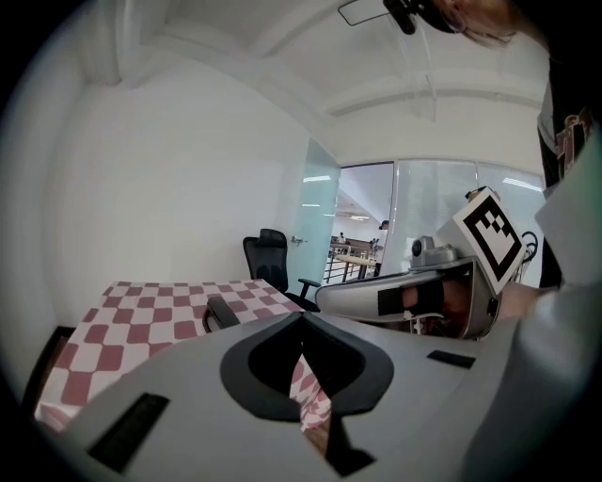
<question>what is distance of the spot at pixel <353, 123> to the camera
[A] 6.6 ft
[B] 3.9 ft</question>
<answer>[A] 6.6 ft</answer>
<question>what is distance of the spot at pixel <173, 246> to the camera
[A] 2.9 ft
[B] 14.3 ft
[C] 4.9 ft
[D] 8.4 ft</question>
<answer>[A] 2.9 ft</answer>
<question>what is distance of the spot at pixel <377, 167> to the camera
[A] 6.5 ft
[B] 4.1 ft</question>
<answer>[A] 6.5 ft</answer>
